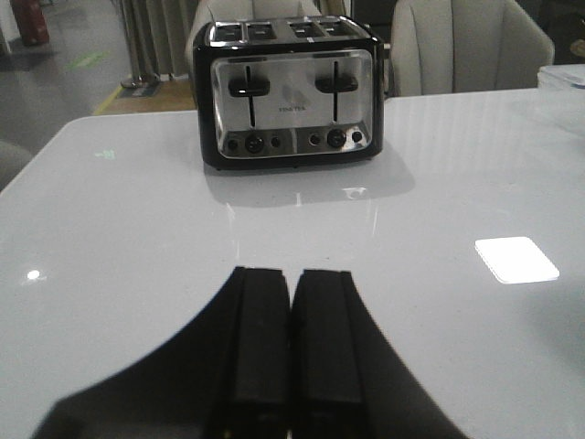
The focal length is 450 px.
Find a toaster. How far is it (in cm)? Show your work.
Position in the image: (289, 89)
Endpoints: (194, 97), (382, 86)
Apparent span = sqrt((382 - 194)^2 + (97 - 86)^2) = 188 px
Actual span: about 25.5 cm
Distance from the camera = focal length * actual span / apparent span = 450 * 25.5 / 188 = 61.0 cm
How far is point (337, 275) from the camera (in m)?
0.112
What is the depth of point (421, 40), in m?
1.370
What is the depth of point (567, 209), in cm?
53.9
